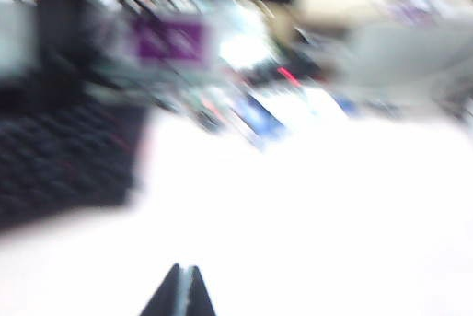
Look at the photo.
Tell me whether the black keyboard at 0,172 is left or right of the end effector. left
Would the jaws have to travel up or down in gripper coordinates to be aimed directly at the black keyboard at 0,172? down
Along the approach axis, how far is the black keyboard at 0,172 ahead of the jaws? 30.0 centimetres
